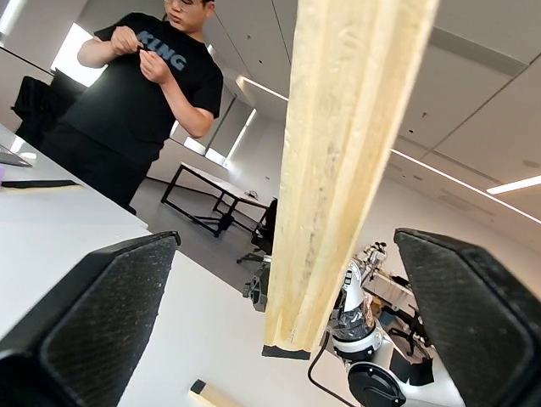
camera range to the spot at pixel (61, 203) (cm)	69.8
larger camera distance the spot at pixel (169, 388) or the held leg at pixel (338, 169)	spot at pixel (169, 388)
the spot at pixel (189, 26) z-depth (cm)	110.9
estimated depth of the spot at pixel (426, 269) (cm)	7.6
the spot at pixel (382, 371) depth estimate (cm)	32.2
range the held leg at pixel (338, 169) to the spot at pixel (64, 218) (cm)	74.6
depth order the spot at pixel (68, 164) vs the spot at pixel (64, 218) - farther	spot at pixel (68, 164)
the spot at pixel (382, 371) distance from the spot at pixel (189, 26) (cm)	131.0
